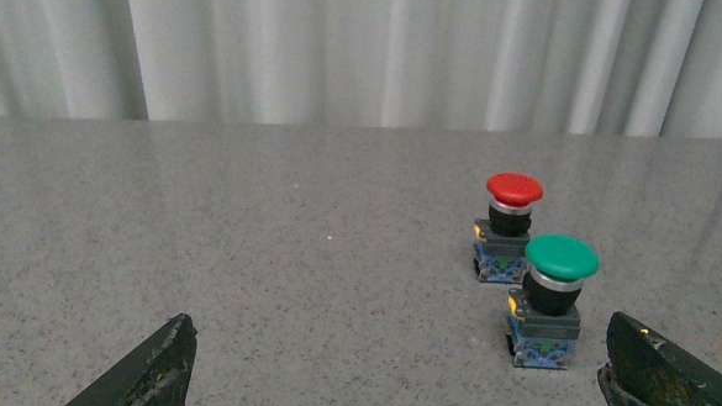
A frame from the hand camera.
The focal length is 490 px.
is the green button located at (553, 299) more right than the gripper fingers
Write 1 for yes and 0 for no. 1
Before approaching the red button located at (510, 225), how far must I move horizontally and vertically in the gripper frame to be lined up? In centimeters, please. Right 10.5 cm, down 10.7 cm
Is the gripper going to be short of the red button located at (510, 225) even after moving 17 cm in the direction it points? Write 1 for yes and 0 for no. 1
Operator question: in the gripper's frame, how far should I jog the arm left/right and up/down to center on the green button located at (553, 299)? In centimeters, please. Right 10.4 cm, down 10.4 cm
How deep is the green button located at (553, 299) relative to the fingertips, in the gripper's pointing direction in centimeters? 13.3 cm
